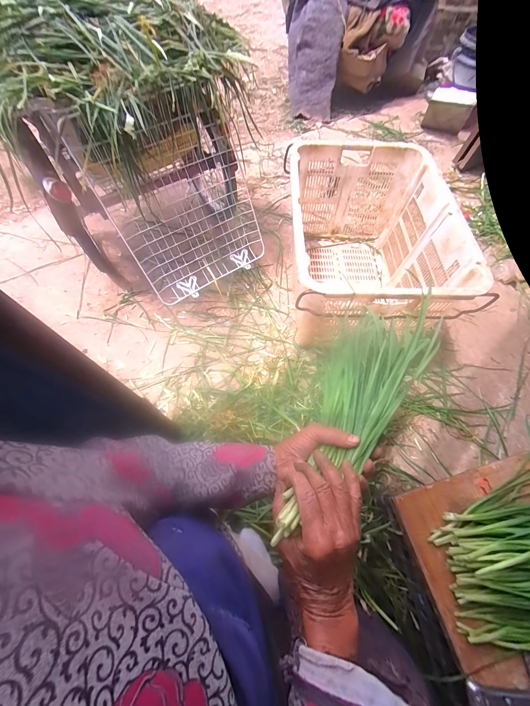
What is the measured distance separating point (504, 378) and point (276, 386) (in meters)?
0.840

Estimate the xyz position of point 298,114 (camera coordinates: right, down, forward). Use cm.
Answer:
(23.7, -170.7, 193.1)

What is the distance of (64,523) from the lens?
17.2 cm

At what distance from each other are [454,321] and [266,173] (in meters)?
1.239

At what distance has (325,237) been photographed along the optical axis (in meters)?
1.277

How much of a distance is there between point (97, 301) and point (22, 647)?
1156 millimetres

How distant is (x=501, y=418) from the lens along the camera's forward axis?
921 millimetres

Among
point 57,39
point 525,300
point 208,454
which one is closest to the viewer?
point 208,454

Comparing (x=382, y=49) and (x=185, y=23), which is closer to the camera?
(x=185, y=23)

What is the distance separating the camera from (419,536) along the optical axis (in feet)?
1.623

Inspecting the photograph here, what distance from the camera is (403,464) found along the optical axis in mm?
828

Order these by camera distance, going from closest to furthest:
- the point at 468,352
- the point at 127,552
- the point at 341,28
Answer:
1. the point at 127,552
2. the point at 468,352
3. the point at 341,28

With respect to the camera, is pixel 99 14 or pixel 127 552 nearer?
pixel 127 552

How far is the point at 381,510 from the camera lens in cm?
72.4

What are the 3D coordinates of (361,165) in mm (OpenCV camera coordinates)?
(371, -724, 1040)

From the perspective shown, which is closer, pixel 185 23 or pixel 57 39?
pixel 57 39

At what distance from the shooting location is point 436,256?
888 millimetres

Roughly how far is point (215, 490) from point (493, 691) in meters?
0.528

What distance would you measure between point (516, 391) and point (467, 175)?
4.577ft

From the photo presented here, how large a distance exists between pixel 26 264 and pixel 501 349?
1.985 meters

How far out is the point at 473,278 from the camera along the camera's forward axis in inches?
28.35

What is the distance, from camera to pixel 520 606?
0.422 metres

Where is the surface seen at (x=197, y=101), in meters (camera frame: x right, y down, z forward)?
(-0.196, -0.734, 0.786)
